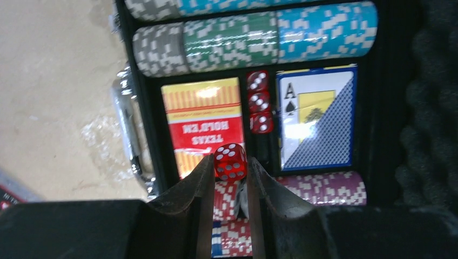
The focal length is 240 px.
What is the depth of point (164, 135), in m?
0.210
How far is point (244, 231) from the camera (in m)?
0.230
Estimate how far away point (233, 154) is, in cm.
14.2
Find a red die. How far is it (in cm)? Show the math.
Location: (231, 164)
Edge pixels: (230, 143), (230, 181)
Apparent span = 181 − 143 = 38 px
True span ≈ 2.3 cm
Depth = focal length × true span / apparent span = 240 × 2.3 / 38 = 14.5 cm
